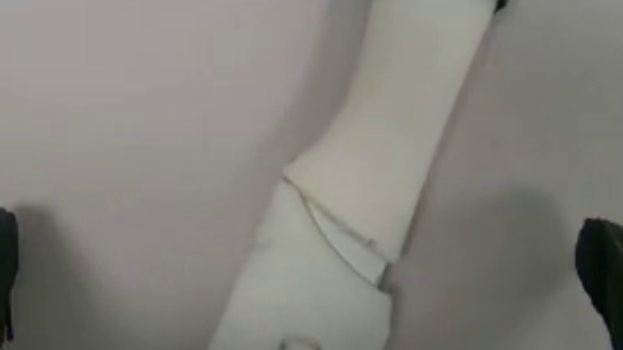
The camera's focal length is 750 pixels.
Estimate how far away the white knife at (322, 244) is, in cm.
14.2
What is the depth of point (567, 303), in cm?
15.3
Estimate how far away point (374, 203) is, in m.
0.14
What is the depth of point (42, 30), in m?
0.15
